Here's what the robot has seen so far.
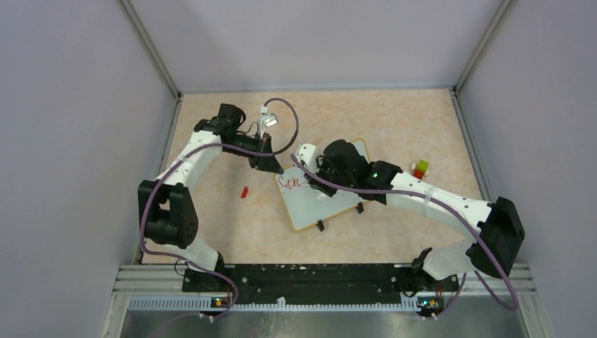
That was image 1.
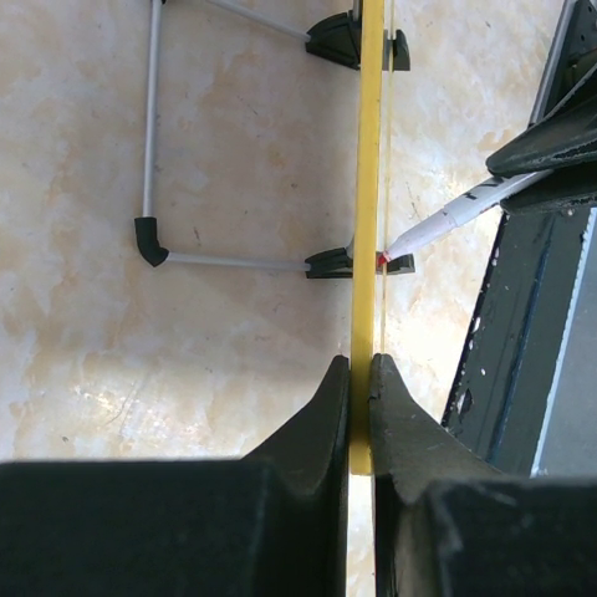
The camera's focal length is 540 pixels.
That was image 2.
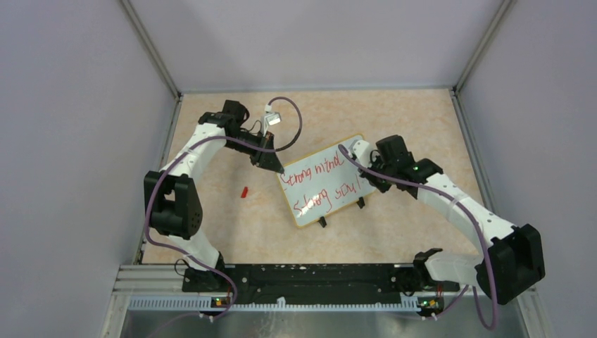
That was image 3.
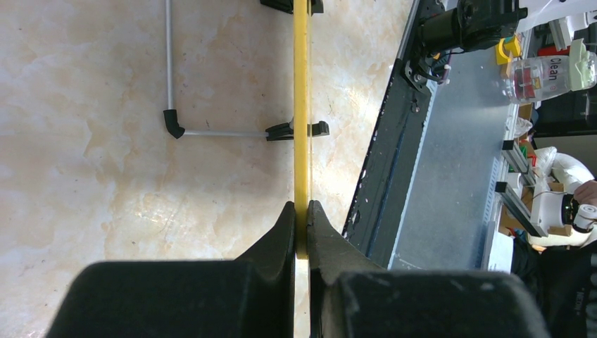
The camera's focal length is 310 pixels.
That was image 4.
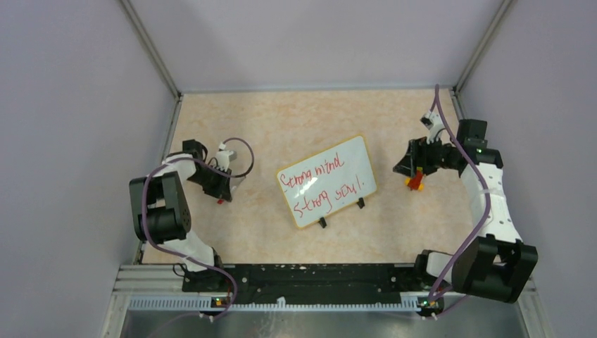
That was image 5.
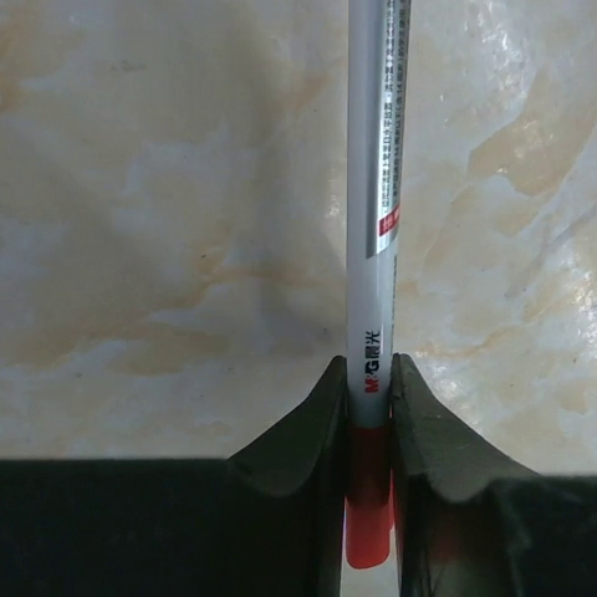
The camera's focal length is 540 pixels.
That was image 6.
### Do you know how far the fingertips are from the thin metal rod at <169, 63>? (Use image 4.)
19.9 cm

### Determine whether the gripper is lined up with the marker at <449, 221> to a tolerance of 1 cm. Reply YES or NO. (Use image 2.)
NO

